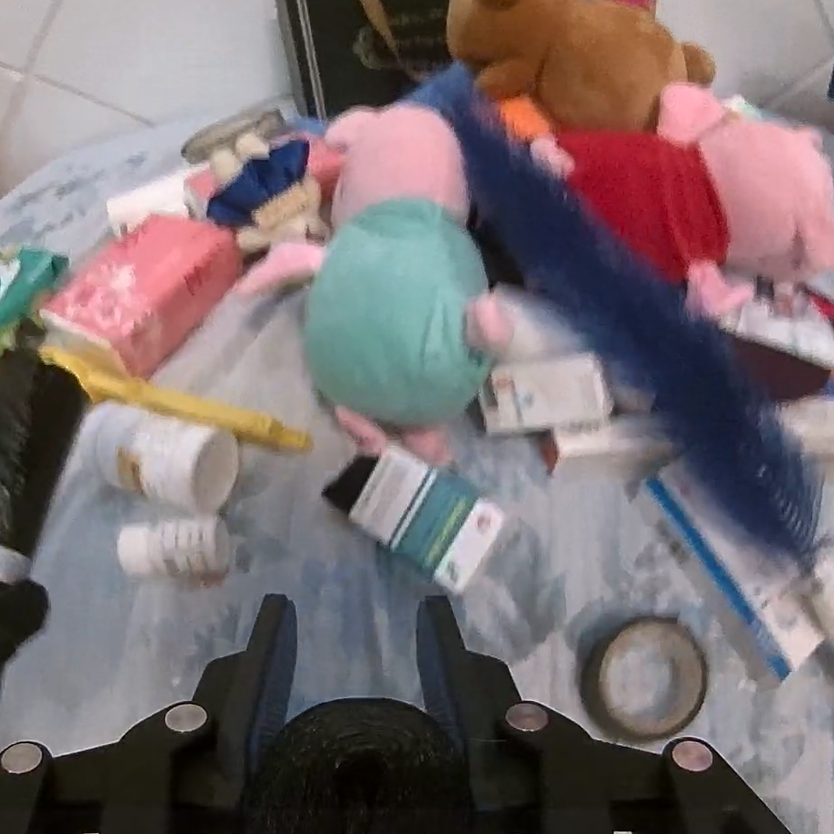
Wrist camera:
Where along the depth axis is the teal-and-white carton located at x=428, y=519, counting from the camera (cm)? 21.9
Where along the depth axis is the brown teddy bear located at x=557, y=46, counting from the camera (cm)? 26.2
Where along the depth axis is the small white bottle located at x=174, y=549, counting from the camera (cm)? 24.2
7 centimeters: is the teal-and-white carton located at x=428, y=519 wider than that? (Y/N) N
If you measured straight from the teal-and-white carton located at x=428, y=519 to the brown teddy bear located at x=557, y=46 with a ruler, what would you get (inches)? 12.2
